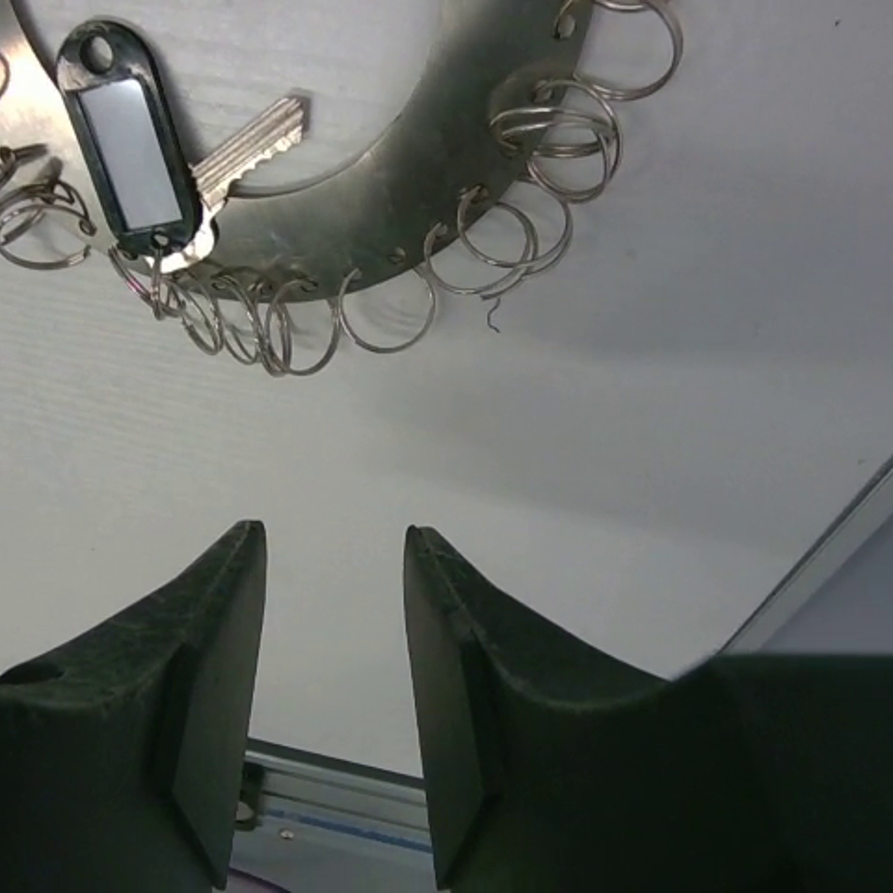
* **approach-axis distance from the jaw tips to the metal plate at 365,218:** 6.0 centimetres
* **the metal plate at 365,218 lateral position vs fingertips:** right by 0.7 centimetres
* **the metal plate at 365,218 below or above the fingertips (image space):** above
